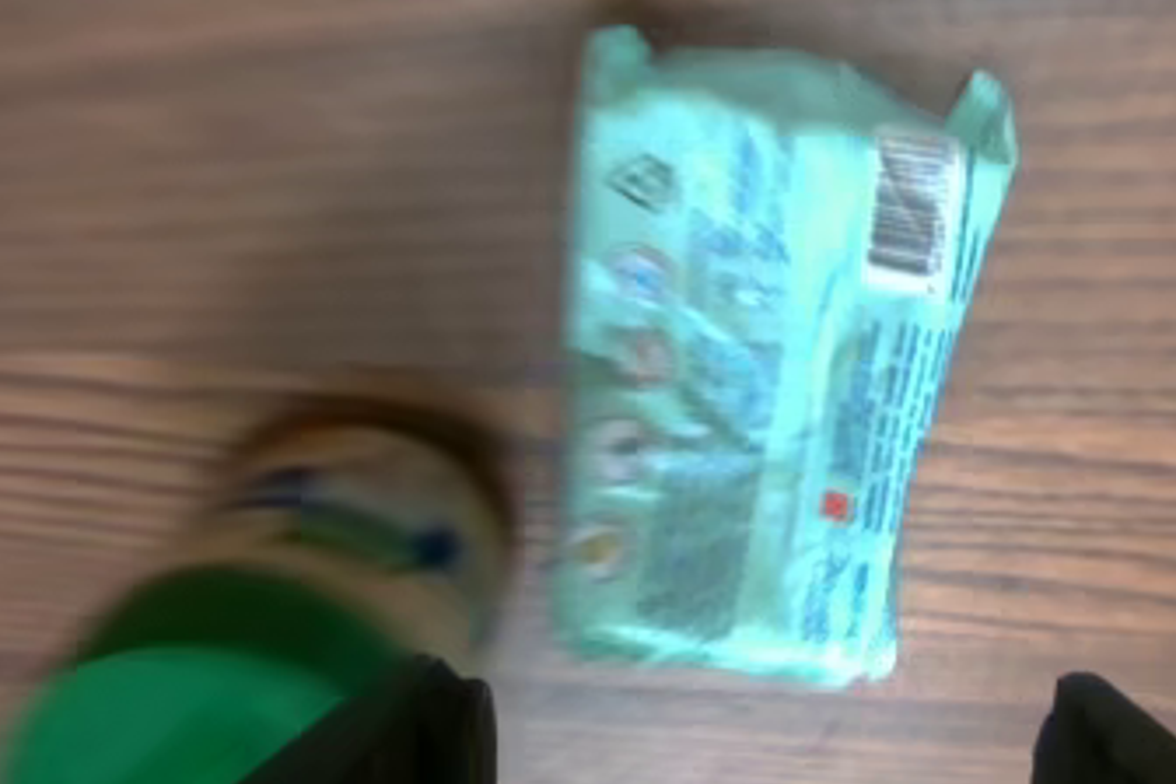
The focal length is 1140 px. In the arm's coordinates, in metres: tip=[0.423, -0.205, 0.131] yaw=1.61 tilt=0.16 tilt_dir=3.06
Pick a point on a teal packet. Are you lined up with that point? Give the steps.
Teal packet: pixel (785, 225)
Going straight down, the gripper lands at: (736, 318)
Gap right in the image ≈ 0.009 m
Gap up in the image ≈ 0.018 m
Image right, in the arm's axes = (cos(yaw), sin(yaw)) = (cos(1.61), sin(1.61)) = (-0.039, 0.999)
Image up, in the arm's axes = (-sin(yaw), cos(yaw)) = (-0.999, -0.039)
Move = gap right × image right + gap up × image up = 0.009 × (-0.039, 0.999) + 0.018 × (-0.999, -0.039) = (-0.018, 0.008) m
Goal = tip + move = (0.423, -0.205) + (-0.018, 0.008) = (0.405, -0.197) m
Distance to move = √((-0.018)² + 0.008²) = 0.01970 m
Lined up (within 0.02 m)? 0.01970 < 0.02, so yes
